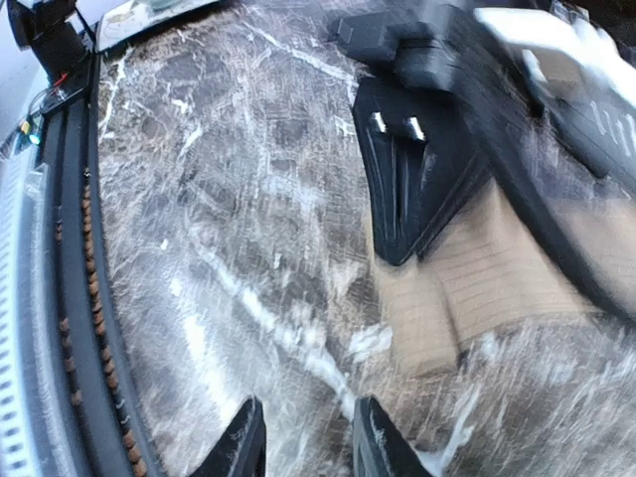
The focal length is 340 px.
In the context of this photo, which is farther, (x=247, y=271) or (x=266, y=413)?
(x=247, y=271)

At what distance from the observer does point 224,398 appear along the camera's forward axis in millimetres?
145

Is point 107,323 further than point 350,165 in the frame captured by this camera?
No

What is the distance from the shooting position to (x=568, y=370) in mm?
128

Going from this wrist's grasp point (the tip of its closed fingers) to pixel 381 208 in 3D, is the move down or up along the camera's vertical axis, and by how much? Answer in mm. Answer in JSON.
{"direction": "up", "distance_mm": 66}

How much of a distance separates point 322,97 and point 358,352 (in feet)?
0.599

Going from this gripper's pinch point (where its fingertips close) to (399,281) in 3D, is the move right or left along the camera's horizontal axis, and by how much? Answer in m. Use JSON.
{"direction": "right", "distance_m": 0.043}

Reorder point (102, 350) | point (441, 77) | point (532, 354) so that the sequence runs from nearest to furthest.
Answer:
point (441, 77)
point (532, 354)
point (102, 350)

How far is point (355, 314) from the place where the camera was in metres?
0.159

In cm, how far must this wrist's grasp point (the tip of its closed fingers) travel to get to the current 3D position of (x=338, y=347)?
6.0

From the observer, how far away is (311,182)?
0.660 ft

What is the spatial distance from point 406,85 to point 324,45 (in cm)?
20.6

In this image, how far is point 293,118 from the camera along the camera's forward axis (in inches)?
9.12

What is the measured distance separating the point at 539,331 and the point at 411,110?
0.125 metres

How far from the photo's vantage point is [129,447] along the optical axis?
0.134m

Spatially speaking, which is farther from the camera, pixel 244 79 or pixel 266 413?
pixel 244 79

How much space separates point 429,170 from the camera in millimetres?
120

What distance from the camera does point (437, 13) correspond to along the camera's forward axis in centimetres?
8.1

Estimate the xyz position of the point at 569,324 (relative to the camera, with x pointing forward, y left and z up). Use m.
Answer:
(0.140, -0.138, -0.045)

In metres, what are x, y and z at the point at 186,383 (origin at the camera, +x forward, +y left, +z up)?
(0.150, 0.060, -0.071)

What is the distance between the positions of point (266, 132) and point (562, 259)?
0.207 meters

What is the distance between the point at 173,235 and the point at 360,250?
0.110m

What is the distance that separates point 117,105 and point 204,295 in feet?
0.760

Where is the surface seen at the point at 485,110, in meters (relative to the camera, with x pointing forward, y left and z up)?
(0.101, -0.061, 0.044)

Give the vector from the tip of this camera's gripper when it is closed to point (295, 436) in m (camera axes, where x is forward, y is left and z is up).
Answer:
(0.040, 0.006, -0.036)

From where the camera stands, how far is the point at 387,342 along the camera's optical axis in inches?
5.93

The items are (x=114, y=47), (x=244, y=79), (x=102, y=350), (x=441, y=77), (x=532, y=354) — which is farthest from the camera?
(x=114, y=47)
